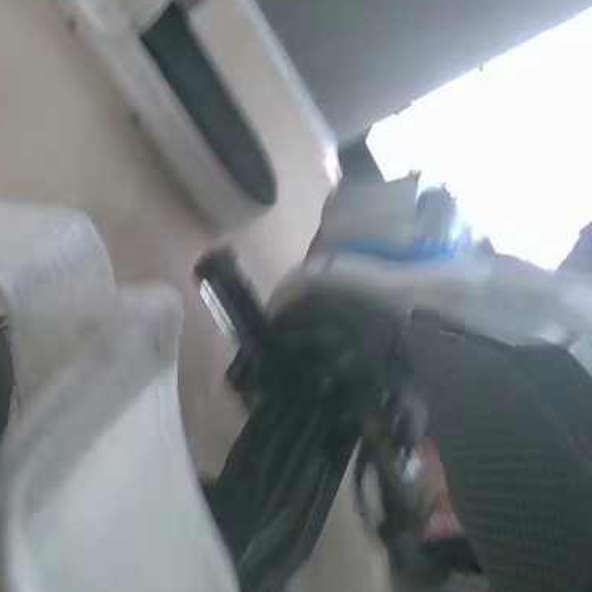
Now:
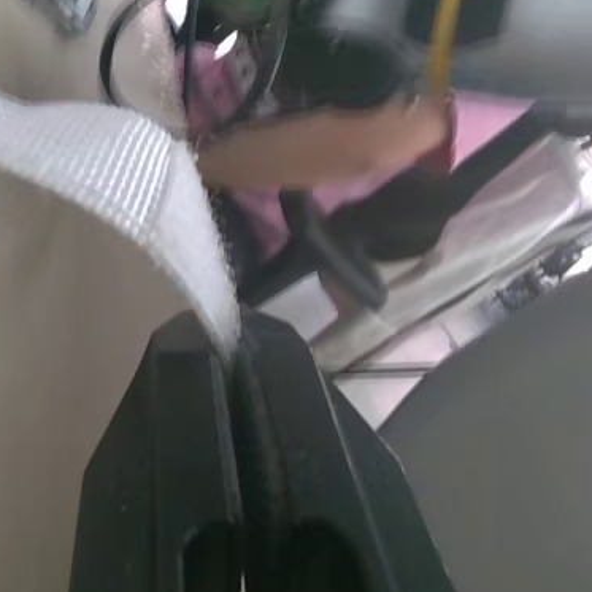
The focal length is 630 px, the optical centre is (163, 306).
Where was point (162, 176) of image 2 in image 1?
moved
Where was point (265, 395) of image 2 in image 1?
on the gripper
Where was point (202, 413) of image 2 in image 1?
on the gripper
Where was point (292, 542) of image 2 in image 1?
on the gripper
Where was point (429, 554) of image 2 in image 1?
on the gripper
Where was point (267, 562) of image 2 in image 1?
on the gripper
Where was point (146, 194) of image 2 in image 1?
moved
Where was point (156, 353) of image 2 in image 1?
on the gripper
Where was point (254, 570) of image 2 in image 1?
on the gripper
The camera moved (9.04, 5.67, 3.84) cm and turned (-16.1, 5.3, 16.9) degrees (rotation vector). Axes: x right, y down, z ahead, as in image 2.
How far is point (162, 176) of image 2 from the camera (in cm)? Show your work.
Same point in image 1: it moved, so can't triangulate
Depth ~ 7.7 cm
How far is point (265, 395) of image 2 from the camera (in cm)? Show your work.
Same point in image 1: it moves with the camera, so can't triangulate
Depth ~ 6.7 cm
